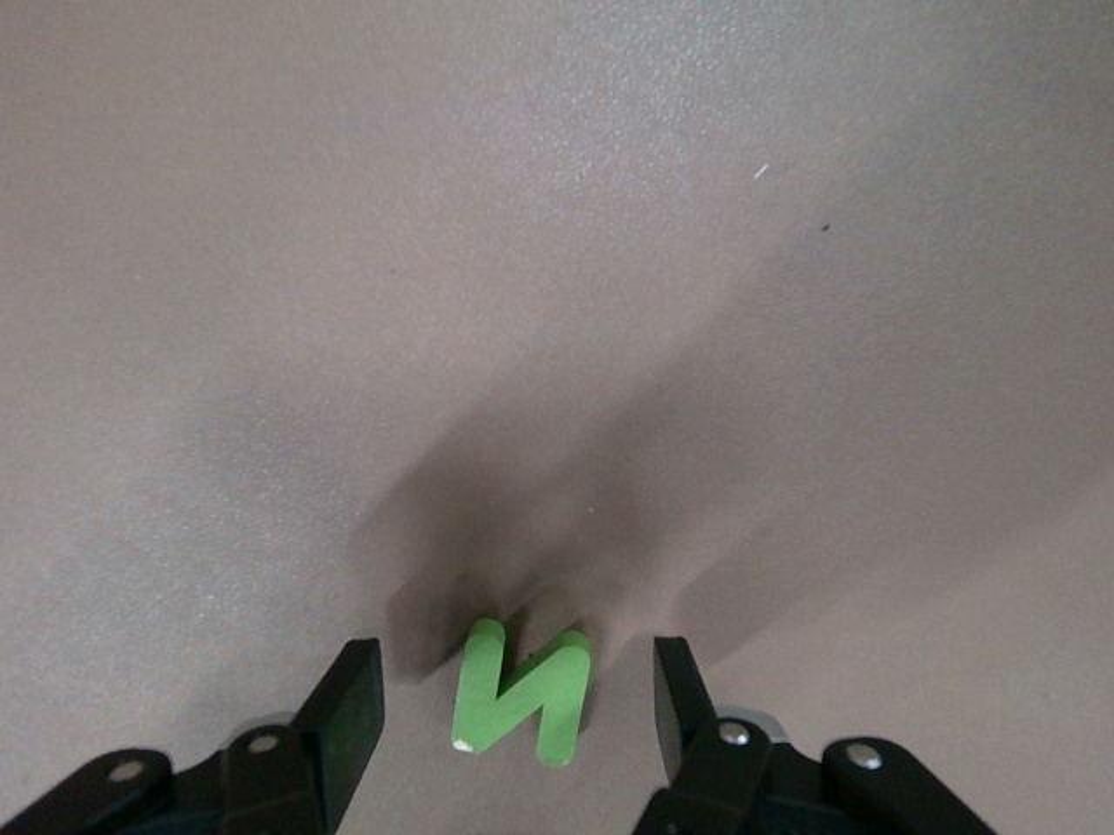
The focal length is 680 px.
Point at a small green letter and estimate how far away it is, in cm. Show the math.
Position in the image: (550, 682)
Edge pixels: (460, 681), (584, 702)
Size in the image = √((584 − 460)² + (702 − 681)²) = 126 px
True size ≈ 2.9 cm
Distance from the camera = focal length × true size ÷ size in the image = 680 × 2.9 ÷ 126 = 15.7 cm
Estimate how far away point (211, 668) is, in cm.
16.2
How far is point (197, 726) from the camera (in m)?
0.16
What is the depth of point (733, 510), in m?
0.16
